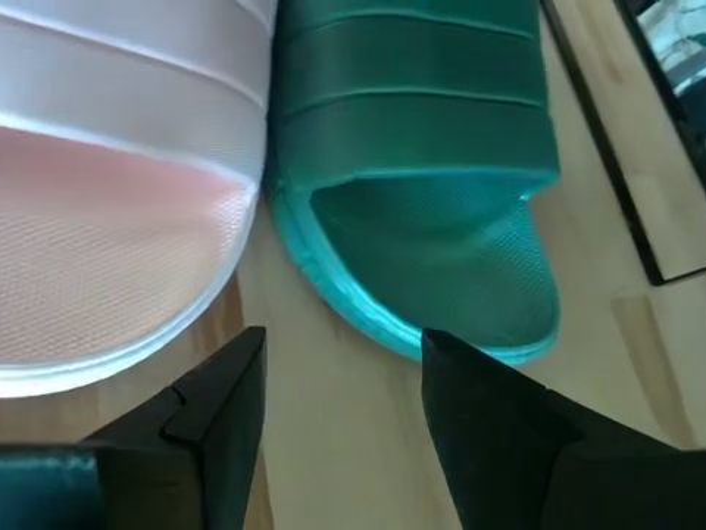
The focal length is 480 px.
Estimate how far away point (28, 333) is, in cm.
10.7
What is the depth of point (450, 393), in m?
0.09
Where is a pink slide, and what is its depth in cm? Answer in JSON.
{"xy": [50, 162], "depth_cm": 12.7}
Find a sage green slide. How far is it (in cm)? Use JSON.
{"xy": [414, 147], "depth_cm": 14.8}
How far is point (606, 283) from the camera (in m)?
0.24
